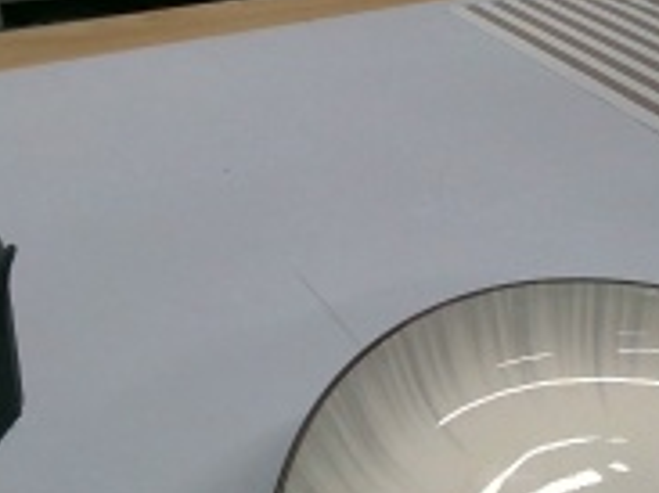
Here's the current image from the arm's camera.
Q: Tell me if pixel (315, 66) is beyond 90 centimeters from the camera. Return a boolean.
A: False
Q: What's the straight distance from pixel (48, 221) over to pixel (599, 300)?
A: 20.6 centimeters.
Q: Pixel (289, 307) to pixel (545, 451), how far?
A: 10.0 centimeters.
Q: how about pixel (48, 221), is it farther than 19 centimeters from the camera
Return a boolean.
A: True
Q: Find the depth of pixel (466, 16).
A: 50.9 centimeters.
